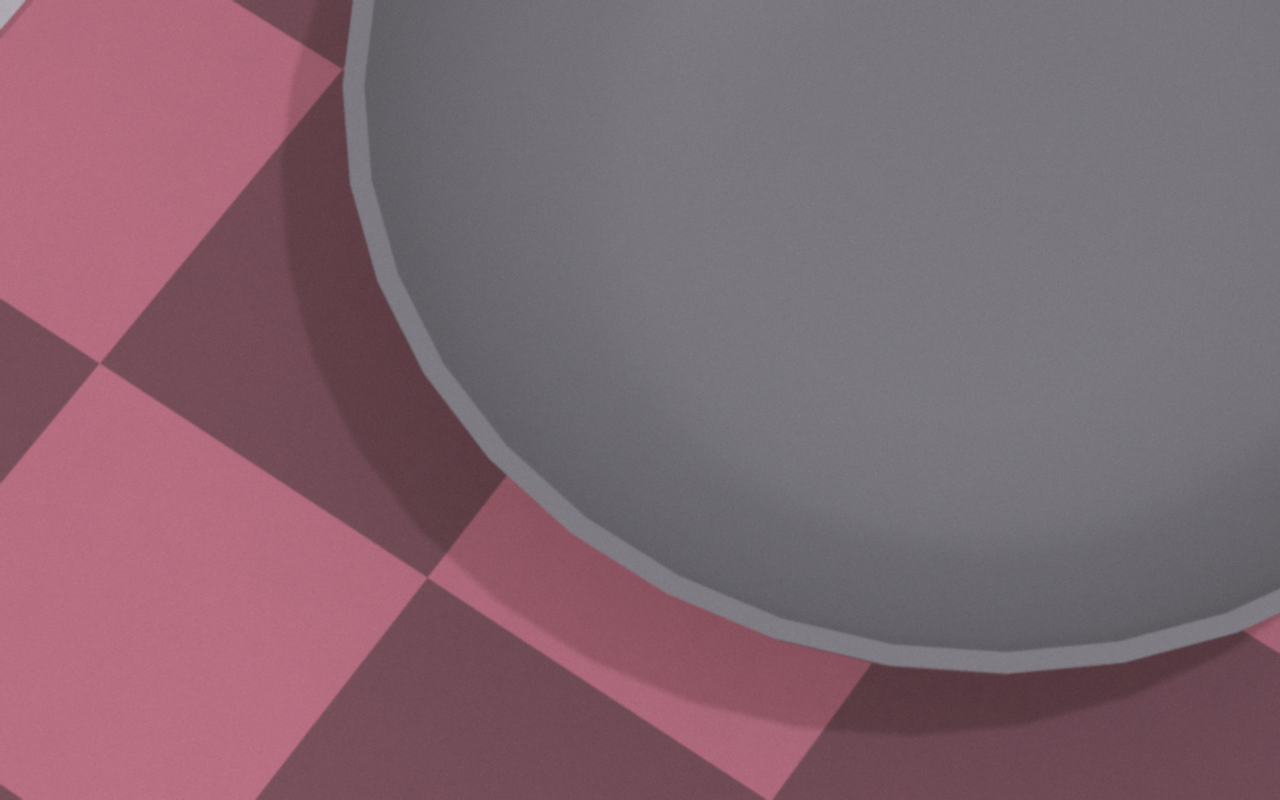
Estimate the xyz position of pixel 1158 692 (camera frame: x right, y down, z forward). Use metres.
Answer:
(0.073, 0.041, 0.649)

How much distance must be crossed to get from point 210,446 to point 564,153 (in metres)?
0.07

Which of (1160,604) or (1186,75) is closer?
(1160,604)

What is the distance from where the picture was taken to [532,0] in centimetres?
67.7

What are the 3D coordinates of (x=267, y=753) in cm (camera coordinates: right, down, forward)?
(-5.3, 5.0, 64.7)

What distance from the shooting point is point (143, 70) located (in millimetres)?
693

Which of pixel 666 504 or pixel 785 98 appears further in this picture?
pixel 785 98

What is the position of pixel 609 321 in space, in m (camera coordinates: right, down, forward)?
(-0.004, -0.011, 0.665)

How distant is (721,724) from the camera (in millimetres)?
648

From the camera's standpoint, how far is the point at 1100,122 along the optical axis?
68.2cm

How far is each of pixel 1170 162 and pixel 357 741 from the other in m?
0.15

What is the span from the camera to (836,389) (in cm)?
66.5

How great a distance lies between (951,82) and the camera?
26.98 inches

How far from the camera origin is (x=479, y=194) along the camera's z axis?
662 mm

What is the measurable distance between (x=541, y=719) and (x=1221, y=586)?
0.320ft

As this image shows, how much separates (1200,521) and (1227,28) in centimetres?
8.4

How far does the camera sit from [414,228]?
646 mm

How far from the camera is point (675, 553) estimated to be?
630 millimetres

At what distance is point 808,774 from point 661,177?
9.5 centimetres

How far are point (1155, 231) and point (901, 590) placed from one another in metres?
0.07
